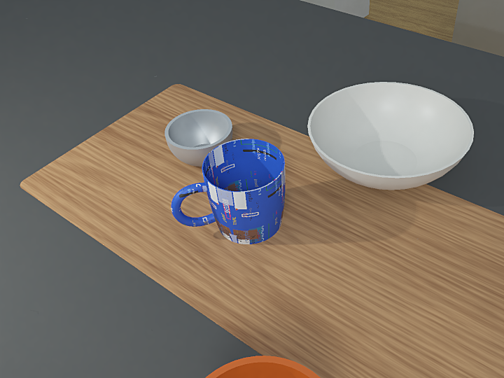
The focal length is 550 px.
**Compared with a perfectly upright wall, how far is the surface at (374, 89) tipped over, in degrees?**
~18 degrees.

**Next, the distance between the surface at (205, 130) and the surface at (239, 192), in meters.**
~0.213m.

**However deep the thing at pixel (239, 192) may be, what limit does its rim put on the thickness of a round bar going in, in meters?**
~0.082m.

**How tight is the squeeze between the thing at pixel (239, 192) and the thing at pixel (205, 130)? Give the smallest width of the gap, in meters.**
~0.053m.

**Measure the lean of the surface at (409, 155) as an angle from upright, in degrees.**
~90 degrees.

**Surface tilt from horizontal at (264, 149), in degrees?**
~89 degrees.

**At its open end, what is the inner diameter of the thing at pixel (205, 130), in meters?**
~0.075m.

